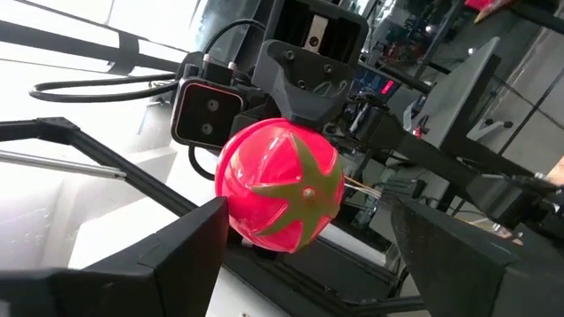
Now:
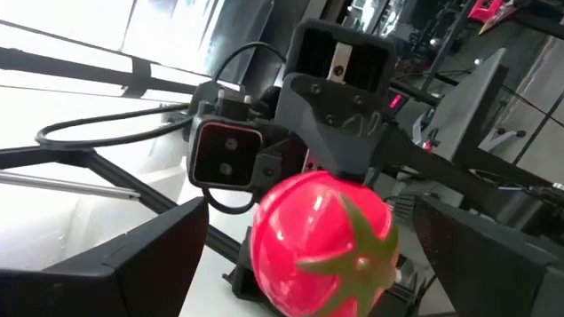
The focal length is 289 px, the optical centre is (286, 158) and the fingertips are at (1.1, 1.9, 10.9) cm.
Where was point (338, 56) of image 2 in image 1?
[315, 28]
